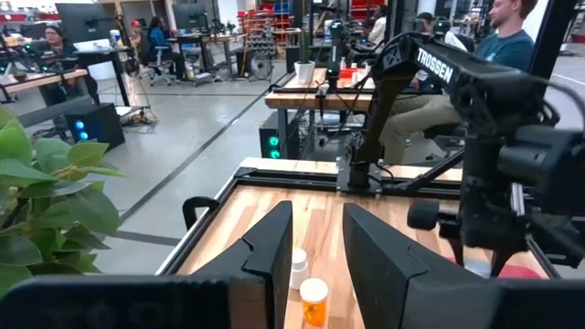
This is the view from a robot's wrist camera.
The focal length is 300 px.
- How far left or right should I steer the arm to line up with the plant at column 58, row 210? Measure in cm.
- From here, 16.5 cm left.
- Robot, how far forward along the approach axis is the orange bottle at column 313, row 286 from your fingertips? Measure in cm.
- Roughly 29.5 cm.
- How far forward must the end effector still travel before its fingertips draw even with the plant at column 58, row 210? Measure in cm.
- Roughly 7.4 cm.
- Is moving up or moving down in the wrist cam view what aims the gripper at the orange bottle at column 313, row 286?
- Down in the wrist-cam view.
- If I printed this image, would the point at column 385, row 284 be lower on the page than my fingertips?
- Yes.
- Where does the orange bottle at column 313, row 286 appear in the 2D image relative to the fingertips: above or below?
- The orange bottle at column 313, row 286 appears below the fingertips in the 2D image.
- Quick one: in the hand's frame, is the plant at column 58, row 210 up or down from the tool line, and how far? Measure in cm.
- Go 3.7 cm down.
